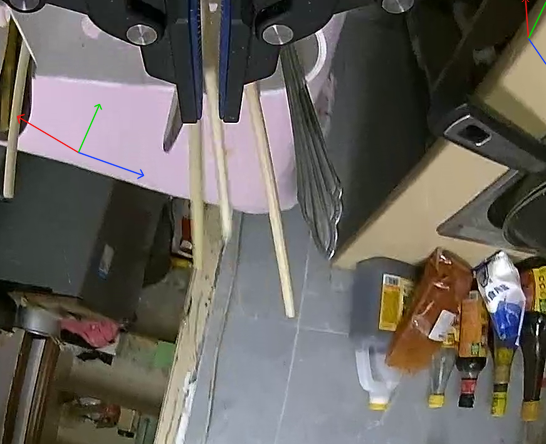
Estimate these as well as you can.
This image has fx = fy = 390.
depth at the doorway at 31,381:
1540 mm
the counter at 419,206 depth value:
458 mm
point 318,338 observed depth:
671 mm
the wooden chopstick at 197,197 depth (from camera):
139 mm
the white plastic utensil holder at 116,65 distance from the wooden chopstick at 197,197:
73 mm
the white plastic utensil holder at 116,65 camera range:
149 mm
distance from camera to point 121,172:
458 mm
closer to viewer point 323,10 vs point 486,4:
point 323,10
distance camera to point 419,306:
568 mm
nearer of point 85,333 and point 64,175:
point 64,175
